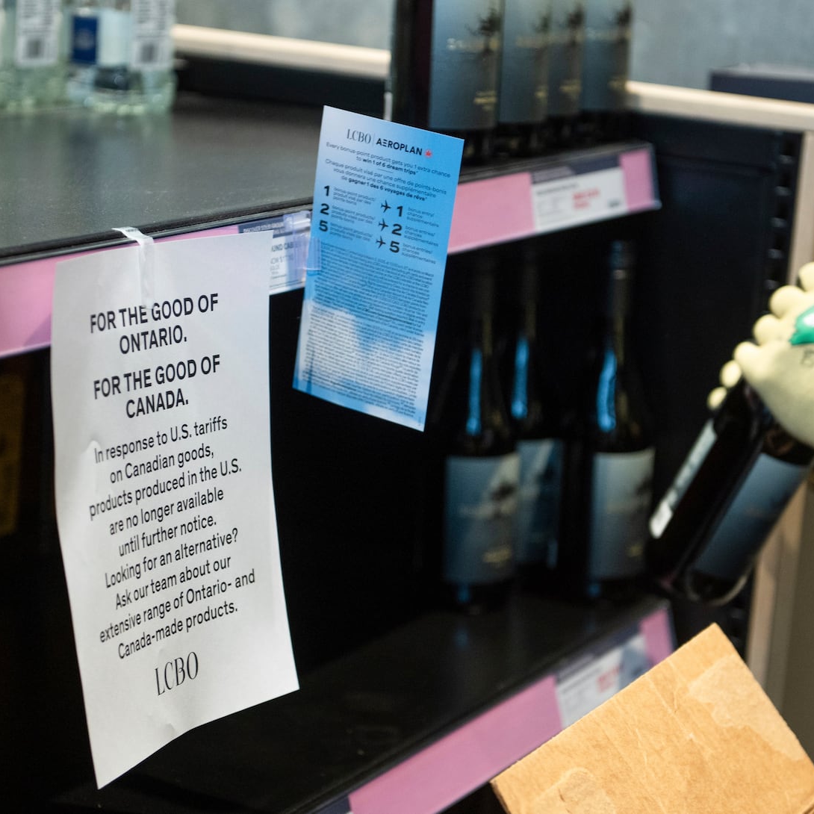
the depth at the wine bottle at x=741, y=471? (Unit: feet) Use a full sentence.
The camera is separated from the wine bottle at x=741, y=471 by 4.5 ft.
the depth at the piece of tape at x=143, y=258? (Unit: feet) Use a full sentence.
The camera is separated from the piece of tape at x=143, y=258 by 3.2 ft.
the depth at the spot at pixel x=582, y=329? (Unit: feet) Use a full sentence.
The camera is separated from the spot at pixel x=582, y=329 by 5.0 ft.
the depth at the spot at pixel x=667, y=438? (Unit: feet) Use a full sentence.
The camera is separated from the spot at pixel x=667, y=438 by 4.9 ft.
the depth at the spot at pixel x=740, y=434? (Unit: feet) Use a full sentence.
The camera is separated from the spot at pixel x=740, y=434 by 4.6 ft.
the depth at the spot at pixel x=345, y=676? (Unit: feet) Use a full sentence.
The camera is separated from the spot at pixel x=345, y=676 by 4.3 ft.
